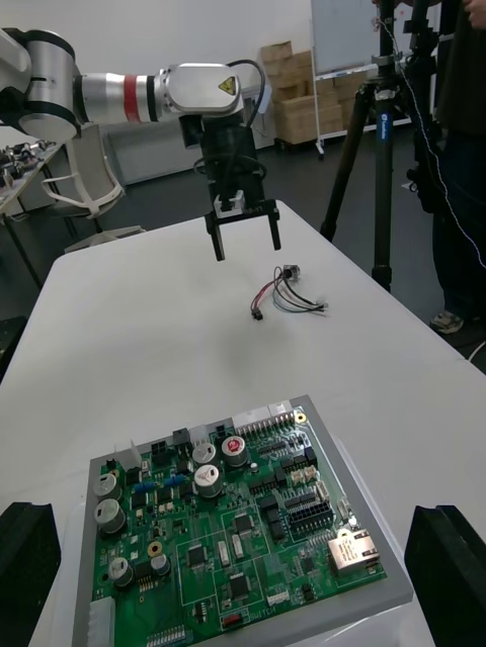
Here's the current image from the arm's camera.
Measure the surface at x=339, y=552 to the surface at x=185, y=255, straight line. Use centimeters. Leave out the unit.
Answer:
89.6
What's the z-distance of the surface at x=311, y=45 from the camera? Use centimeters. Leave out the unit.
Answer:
436.9
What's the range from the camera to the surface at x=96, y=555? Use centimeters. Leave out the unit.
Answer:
26.1
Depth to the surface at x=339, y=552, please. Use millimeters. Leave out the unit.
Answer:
222
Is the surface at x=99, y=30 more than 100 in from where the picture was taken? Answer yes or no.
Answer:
Yes.
